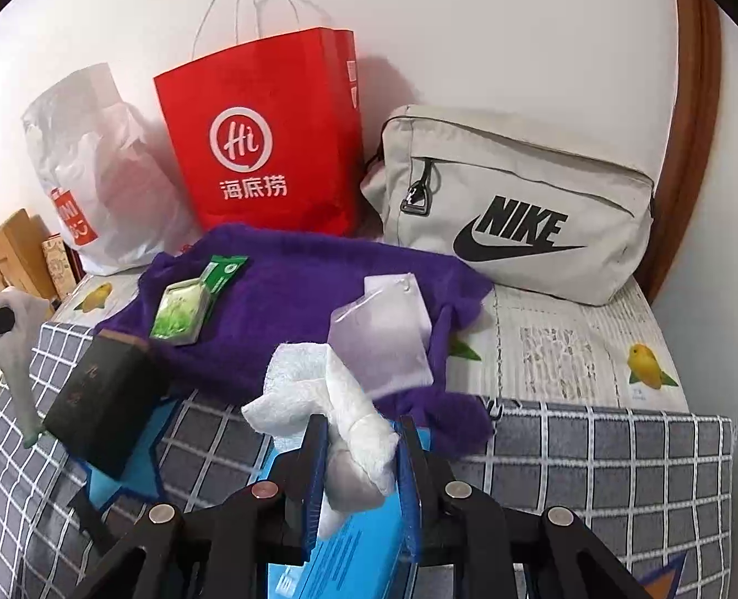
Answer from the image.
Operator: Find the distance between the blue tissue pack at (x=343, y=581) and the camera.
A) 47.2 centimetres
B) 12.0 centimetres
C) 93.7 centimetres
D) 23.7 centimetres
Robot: B
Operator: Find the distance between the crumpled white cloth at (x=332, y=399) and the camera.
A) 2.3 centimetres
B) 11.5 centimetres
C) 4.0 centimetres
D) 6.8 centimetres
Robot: B
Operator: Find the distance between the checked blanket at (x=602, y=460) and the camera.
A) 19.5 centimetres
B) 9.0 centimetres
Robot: A
